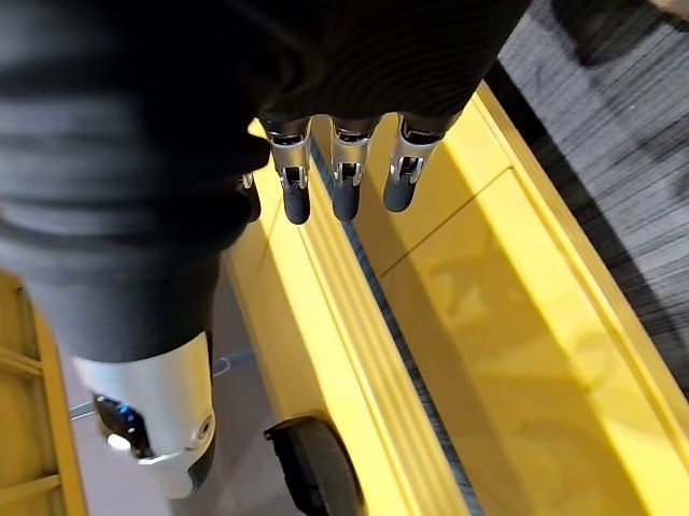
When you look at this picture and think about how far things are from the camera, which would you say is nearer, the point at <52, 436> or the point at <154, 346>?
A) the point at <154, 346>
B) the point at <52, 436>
A
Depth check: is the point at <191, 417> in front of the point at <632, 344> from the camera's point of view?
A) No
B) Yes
B
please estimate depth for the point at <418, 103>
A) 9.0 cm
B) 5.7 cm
A
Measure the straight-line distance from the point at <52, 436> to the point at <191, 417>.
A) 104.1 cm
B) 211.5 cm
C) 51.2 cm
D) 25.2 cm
C
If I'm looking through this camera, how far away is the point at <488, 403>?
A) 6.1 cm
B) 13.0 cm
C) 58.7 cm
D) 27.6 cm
C
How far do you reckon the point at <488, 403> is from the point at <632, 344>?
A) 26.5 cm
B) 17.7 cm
A
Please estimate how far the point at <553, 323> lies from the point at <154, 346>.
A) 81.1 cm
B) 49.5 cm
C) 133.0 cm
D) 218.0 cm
B
